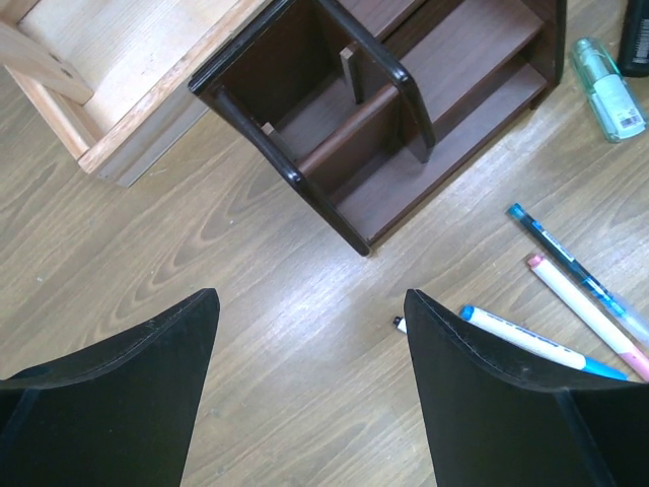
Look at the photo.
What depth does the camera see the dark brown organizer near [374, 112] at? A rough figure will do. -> approximately 0.21 m
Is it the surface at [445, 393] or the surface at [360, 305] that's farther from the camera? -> the surface at [360, 305]
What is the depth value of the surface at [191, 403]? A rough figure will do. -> approximately 0.12 m
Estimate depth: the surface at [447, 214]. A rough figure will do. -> approximately 0.32 m
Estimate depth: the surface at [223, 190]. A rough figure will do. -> approximately 0.36 m
